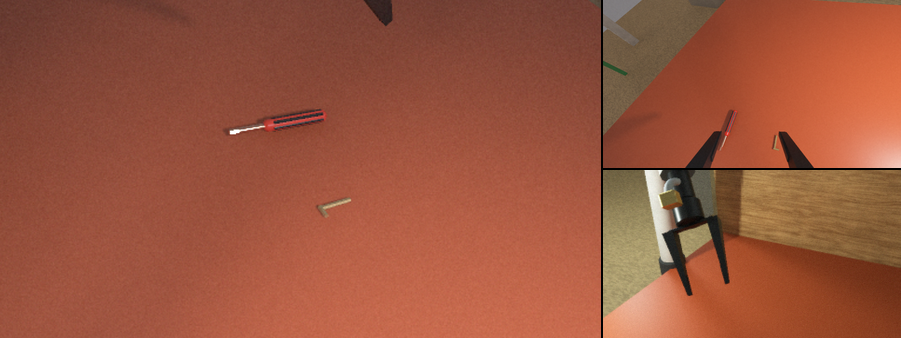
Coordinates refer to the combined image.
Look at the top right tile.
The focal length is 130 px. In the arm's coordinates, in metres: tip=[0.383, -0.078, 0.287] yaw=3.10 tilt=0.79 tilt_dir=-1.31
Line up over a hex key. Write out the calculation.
Hex key: pixel (775, 143)
Where the gripper would land if it went straight down: (774, 145)
Gap right in the picture ~ 0.004 m
Gap up in the picture ~ 0.004 m
Picture right, in the arm's axes = (cos(yaw), sin(yaw)) = (cos(3.10), sin(3.10)) = (-0.999, 0.042)
Picture up, in the arm's axes = (-sin(yaw), cos(yaw)) = (-0.042, -0.999)
Move = gap right * picture right + gap up * picture up = 0.004 * (-0.999, 0.042) + 0.004 * (-0.042, -0.999) = (-0.004, -0.004) m
Goal = tip + move = (0.383, -0.078) + (-0.004, -0.004) = (0.379, -0.082) m
Distance to move = sqrt((-0.004)**2 + (-0.004)**2) = 0.006 m
Lined up before moving (within 0.02 m)? 0.006 < 0.02, so yes
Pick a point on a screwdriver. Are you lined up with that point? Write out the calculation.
Screwdriver: pixel (729, 127)
Where the gripper would land if it went straight down: (774, 145)
Gap right in the picture ~ -0.120 m
Gap up in the picture ~ 0.047 m
Picture right, in the arm's axes = (cos(yaw), sin(yaw)) = (cos(3.10), sin(3.10)) = (-0.999, 0.042)
Picture up, in the arm's axes = (-sin(yaw), cos(yaw)) = (-0.042, -0.999)
Move = gap right * picture right + gap up * picture up = -0.120 * (-0.999, 0.042) + 0.047 * (-0.042, -0.999) = (0.118, -0.052) m
Goal = tip + move = (0.383, -0.078) + (0.118, -0.052) = (0.501, -0.130) m
Distance to move = sqrt(0.118**2 + (-0.052)**2) = 0.129 m
Lined up (within 0.02 m)? 0.129 >= 0.02, so no
